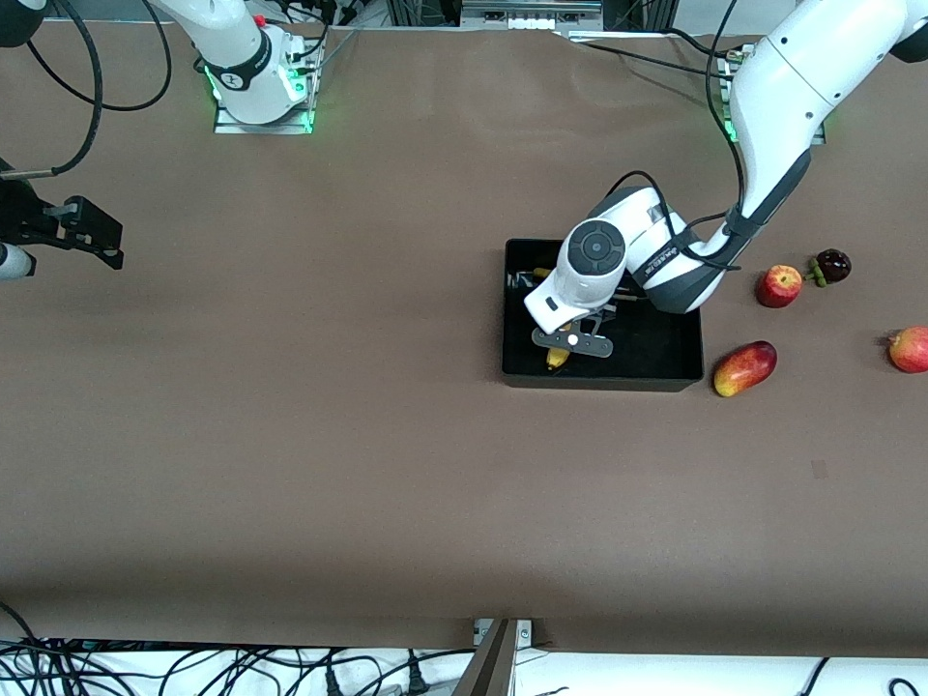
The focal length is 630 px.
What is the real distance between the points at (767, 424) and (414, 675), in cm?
69.1
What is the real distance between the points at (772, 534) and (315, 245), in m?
0.944
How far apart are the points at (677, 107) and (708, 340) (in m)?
0.501
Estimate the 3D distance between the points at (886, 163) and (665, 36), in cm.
52.1
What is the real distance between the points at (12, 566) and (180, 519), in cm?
26.3
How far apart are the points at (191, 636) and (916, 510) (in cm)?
116.1
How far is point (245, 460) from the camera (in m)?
1.047
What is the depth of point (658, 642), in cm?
96.2
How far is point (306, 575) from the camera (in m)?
0.993
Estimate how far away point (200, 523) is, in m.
1.014
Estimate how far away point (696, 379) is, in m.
1.056
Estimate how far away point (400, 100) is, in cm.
128.2
